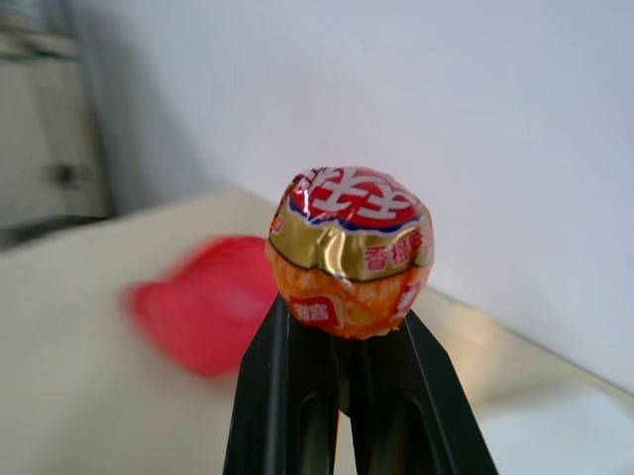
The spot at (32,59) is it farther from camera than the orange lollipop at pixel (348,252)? Yes.
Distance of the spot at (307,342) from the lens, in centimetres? 6.4 centimetres.
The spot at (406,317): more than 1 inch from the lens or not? Yes.
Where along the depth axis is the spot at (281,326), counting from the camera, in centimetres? 6.6 centimetres.
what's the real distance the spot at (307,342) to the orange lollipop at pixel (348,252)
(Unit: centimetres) 1.7 centimetres.
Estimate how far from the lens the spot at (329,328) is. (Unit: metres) 0.064 metres.
